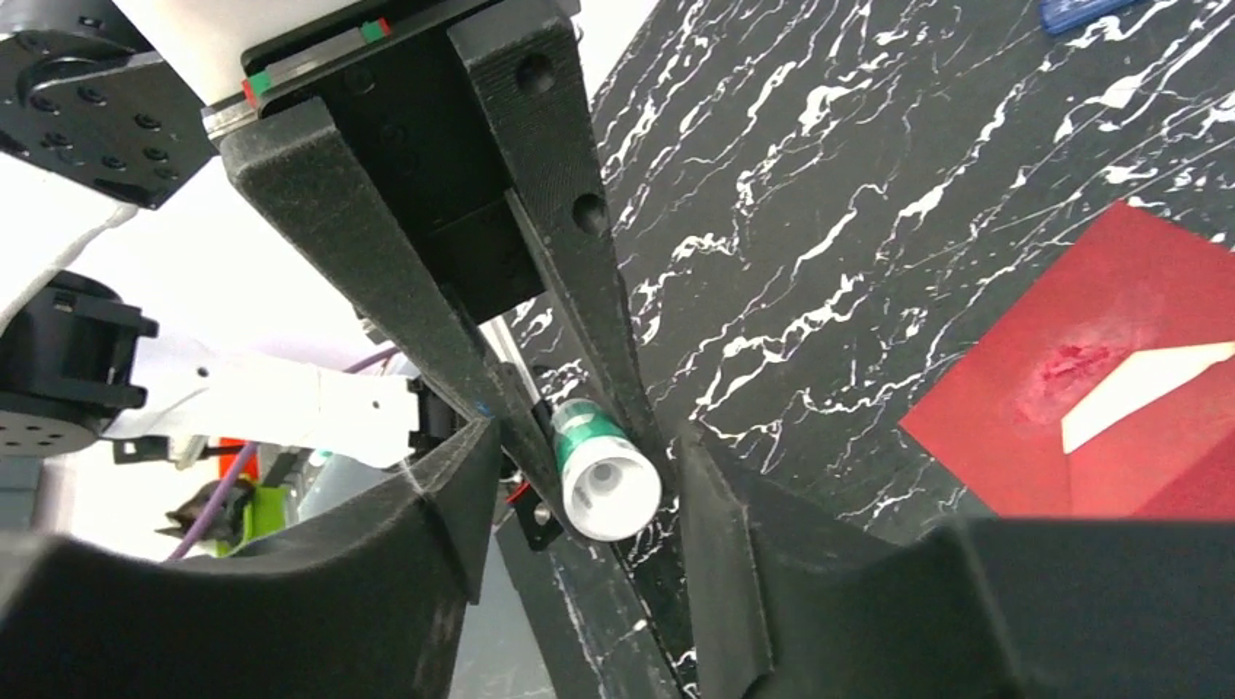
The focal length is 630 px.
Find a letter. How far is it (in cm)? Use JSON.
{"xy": [1152, 391], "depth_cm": 30.4}
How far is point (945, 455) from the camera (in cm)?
36.1
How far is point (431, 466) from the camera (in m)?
0.109
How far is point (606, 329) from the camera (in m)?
0.152
